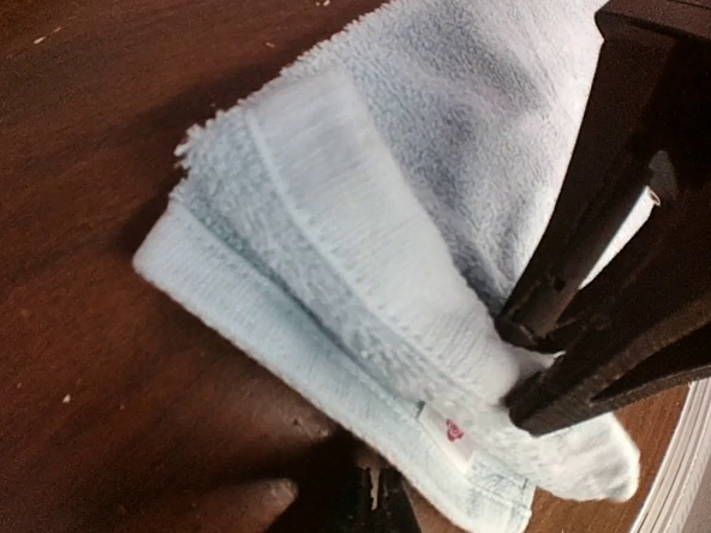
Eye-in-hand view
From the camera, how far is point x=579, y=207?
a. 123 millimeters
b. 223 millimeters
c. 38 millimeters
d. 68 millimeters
d
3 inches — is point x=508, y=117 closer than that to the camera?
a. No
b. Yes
a
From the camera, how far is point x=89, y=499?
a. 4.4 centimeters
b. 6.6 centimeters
b
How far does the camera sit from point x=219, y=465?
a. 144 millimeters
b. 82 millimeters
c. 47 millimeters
b
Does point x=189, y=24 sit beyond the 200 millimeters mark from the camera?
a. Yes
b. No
b
